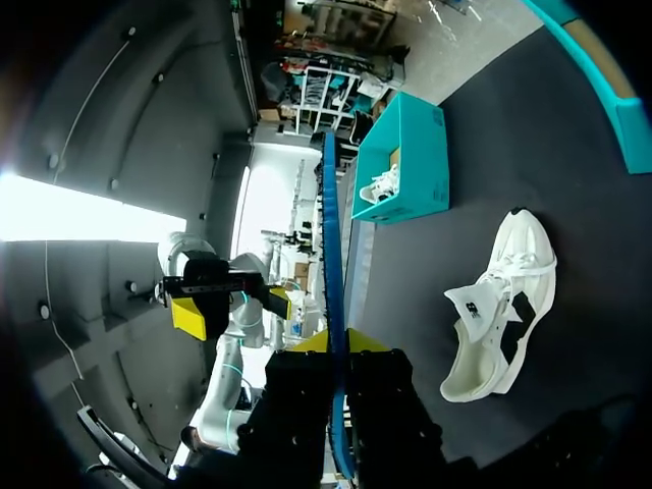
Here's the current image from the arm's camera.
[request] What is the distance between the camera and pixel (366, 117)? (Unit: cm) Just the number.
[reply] 145.1
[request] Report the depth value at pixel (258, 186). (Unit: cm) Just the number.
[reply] 442.5
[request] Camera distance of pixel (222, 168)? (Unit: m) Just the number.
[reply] 4.224
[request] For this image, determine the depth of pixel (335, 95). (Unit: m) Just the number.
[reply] 2.973
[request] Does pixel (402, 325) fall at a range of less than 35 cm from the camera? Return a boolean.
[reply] False
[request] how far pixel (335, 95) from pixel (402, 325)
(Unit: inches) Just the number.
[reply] 148.1
